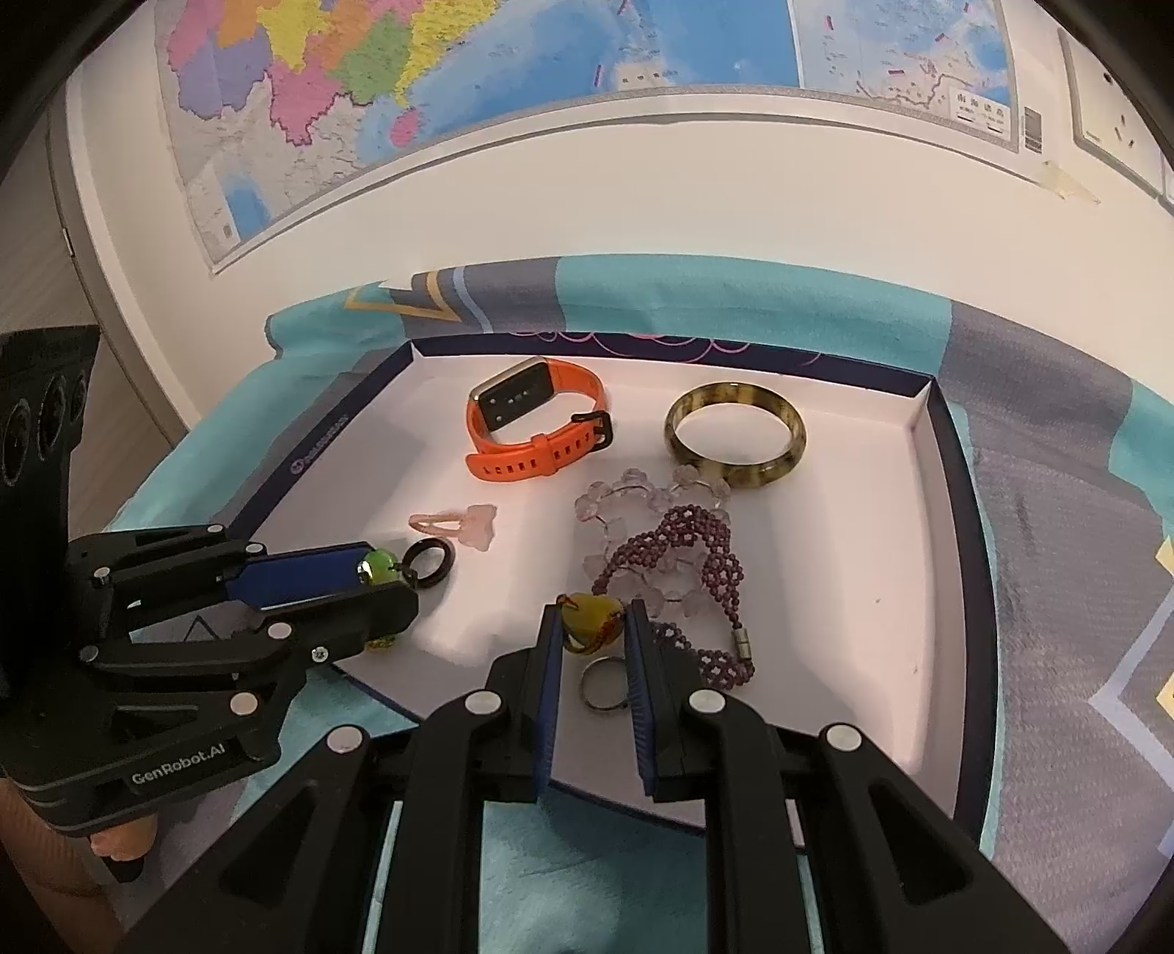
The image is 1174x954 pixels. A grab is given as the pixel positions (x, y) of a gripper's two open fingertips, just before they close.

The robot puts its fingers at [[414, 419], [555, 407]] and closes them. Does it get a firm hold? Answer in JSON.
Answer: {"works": false, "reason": "slips"}

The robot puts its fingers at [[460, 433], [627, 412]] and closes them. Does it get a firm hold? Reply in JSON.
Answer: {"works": true}

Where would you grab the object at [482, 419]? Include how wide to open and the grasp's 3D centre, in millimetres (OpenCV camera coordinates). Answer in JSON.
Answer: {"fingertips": [[455, 453], [627, 397]], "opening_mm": 86, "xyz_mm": [-24, -39, 208]}

